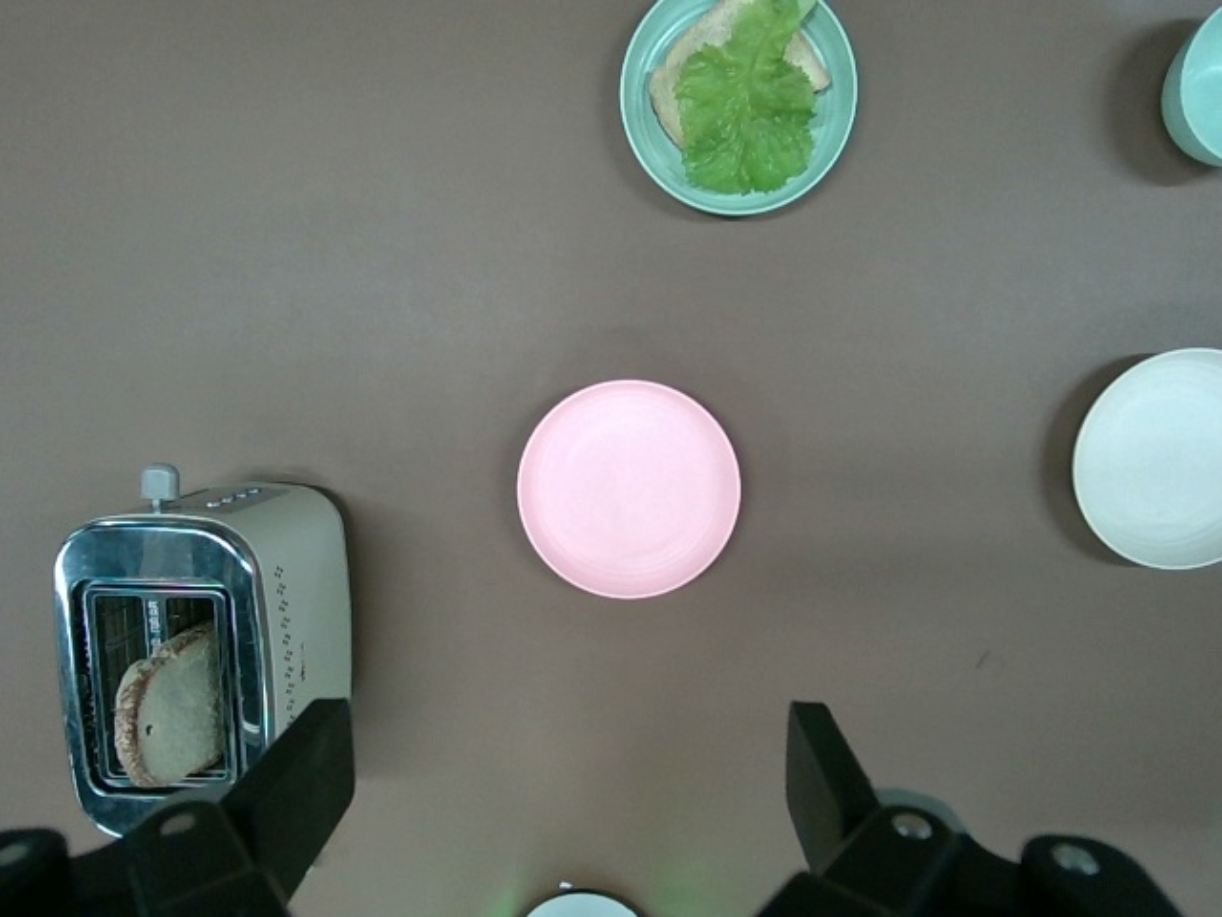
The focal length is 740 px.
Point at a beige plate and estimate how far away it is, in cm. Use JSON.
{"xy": [1150, 461], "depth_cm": 64.8}
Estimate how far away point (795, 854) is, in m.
0.724
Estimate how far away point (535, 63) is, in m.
0.629
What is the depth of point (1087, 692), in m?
0.697
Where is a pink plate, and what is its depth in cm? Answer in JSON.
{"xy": [629, 488], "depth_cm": 67.4}
